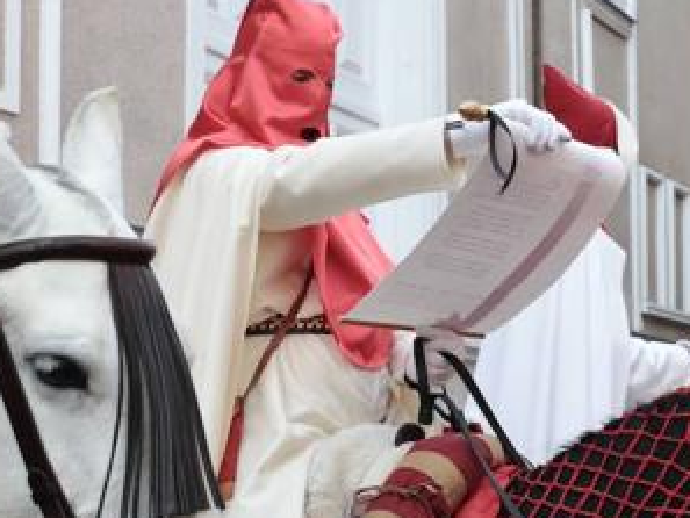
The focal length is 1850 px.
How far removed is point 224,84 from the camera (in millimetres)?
3910

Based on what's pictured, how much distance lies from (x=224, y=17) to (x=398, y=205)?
1.65 metres

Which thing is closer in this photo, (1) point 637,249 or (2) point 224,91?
(2) point 224,91

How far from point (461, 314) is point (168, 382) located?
120 cm

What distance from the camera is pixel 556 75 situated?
17.8 ft

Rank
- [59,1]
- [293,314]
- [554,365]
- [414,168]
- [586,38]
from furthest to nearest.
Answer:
[586,38], [59,1], [554,365], [293,314], [414,168]

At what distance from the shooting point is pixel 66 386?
2309mm

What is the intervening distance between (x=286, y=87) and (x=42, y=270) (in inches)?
64.9

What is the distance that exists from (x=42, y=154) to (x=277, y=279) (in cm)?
292

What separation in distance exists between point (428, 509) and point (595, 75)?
1010 centimetres

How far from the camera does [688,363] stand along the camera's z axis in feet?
17.7

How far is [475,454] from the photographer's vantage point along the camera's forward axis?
3.15 meters

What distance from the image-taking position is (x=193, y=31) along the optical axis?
7375mm

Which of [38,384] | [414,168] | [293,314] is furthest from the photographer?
[293,314]

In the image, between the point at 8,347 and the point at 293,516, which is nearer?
the point at 8,347

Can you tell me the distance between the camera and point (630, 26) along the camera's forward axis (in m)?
13.5

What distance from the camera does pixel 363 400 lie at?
3.68m

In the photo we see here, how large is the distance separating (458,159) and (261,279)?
0.71 m

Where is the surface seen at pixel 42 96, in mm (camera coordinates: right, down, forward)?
(-1049, -565, 6472)

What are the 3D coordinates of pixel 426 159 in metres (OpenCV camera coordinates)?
(0.14, -0.17, 3.09)

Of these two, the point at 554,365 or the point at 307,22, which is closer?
the point at 307,22

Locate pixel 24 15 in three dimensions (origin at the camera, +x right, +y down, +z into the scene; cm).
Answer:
(-111, -84, 645)

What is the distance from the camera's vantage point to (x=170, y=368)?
2.33 metres
